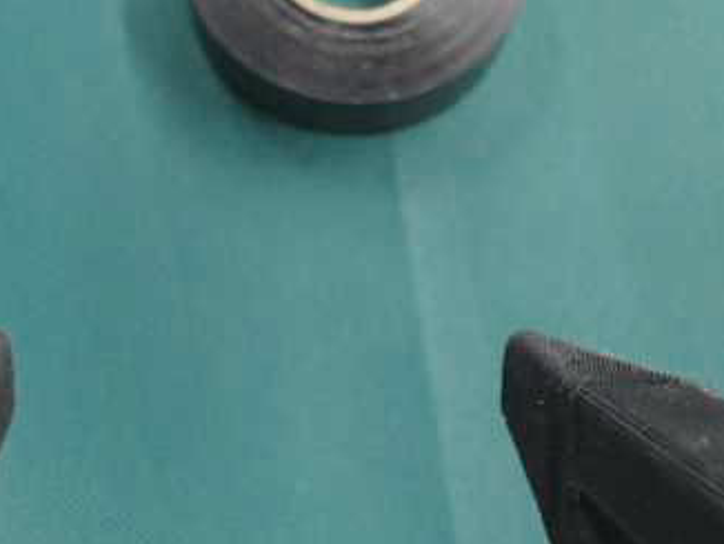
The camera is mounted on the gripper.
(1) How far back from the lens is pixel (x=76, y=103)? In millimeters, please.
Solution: Around 292 millimeters.
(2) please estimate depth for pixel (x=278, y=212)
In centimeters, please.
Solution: Estimated at 28.9 centimeters.
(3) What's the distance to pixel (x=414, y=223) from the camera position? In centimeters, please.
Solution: Roughly 29.1 centimeters.
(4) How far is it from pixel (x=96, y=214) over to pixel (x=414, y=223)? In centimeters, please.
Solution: About 6.5 centimeters apart.
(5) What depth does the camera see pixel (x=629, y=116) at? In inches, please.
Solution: About 11.9 inches.
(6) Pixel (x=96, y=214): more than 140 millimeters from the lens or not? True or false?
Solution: true
